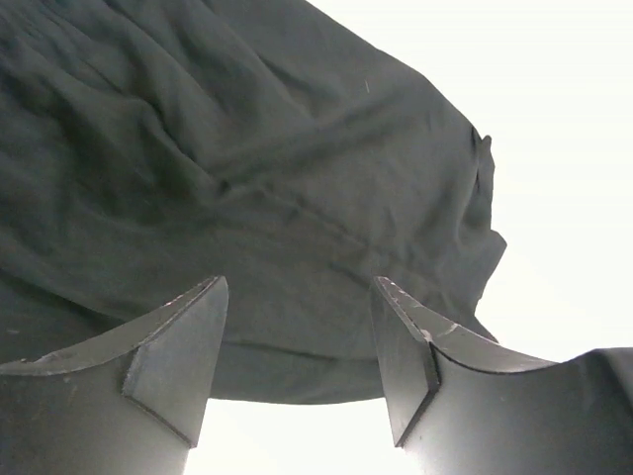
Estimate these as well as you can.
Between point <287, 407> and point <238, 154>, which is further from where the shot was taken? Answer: Point <287, 407>
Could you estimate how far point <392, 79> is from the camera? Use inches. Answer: About 11.0 inches
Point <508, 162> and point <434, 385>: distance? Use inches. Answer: About 20.6 inches
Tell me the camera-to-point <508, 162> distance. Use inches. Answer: About 20.6 inches
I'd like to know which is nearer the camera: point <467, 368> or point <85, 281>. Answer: Point <467, 368>
